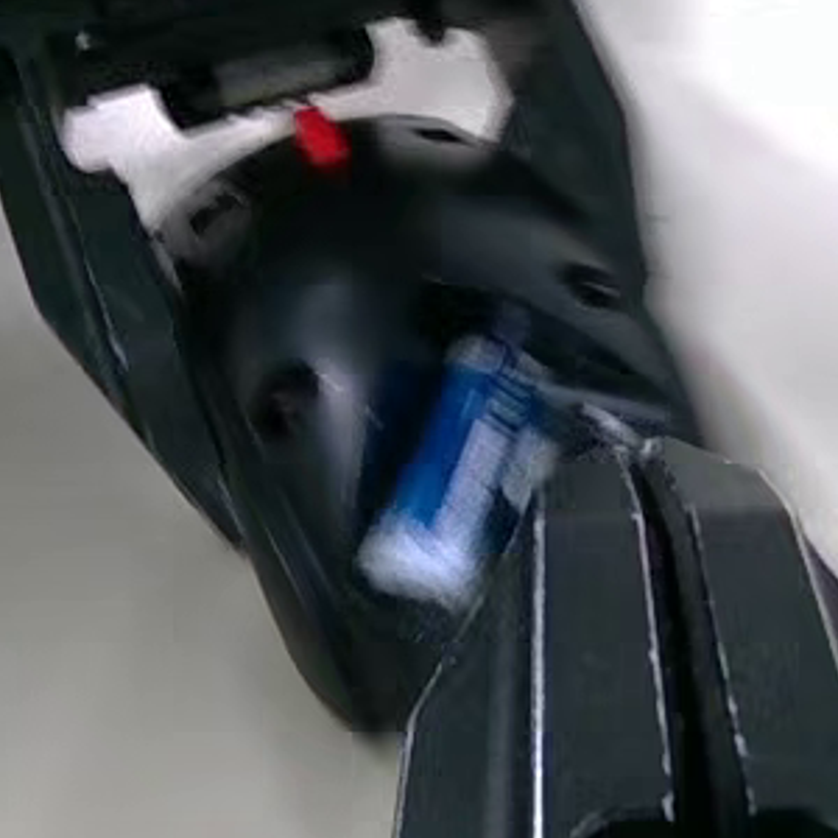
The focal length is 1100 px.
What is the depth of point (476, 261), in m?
0.146
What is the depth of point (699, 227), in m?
0.199
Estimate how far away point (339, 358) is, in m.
0.136
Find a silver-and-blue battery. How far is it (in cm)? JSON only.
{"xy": [479, 467], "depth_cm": 13.1}
